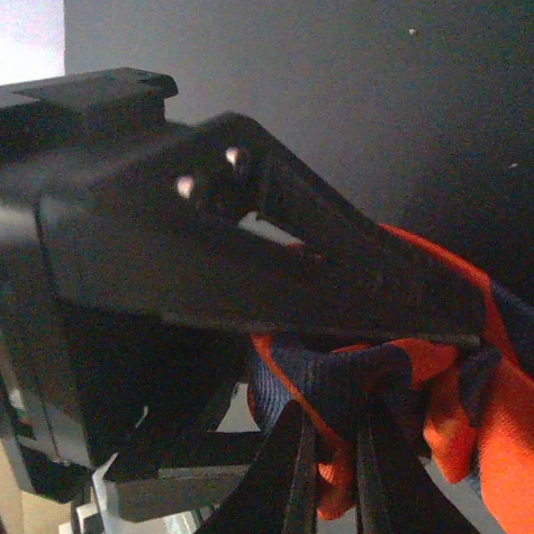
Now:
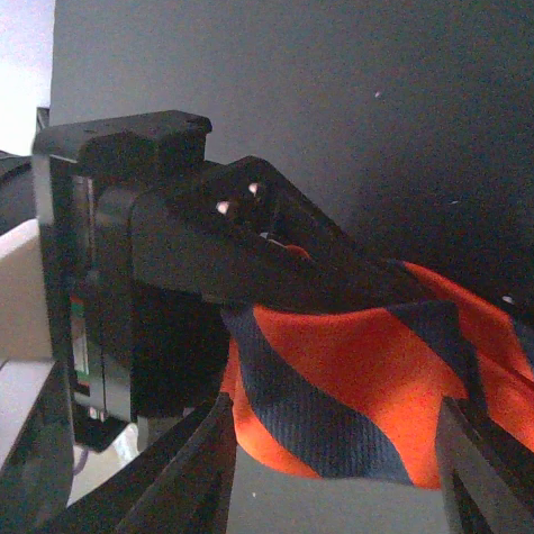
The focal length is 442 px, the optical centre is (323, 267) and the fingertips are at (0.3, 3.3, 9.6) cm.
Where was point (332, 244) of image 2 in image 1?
[343, 228]
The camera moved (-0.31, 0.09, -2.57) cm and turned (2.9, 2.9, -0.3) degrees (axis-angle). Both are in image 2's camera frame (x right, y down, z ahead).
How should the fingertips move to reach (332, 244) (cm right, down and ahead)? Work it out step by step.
In image 1: (343, 228)
Lens distortion: small
With the camera's turn undone = (343, 228) rotated by (-2.9, -2.9, 0.3) degrees = (321, 251)
Disparity in x = 321 - 332 = -11 px
Pixels from centre = 321 - 323 = -2 px
Depth = (focal length * move right - pixels from centre * move ahead) / disparity = (442 * (-0.31) - (-2) * (-2.57)) / (-11) = (-137.02 - 5.14) / (-11) = -142.16 / (-11) = 12.9 cm
Right of the camera = (x - centre x) * depth / focal length = (332 - 323) * 12.9 / 442 = 0.3 cm
Down from the camera = (y - centre y) * depth / focal length = (244 - 267) * 12.9 / 442 = -0.7 cm
Offset = (right, down, depth) - fingertips = (0.3, -0.7, 12.9) - (0.3, 3.3, 9.6) = (0.0, -4.0, 3.3) cm
Between the fingers? no
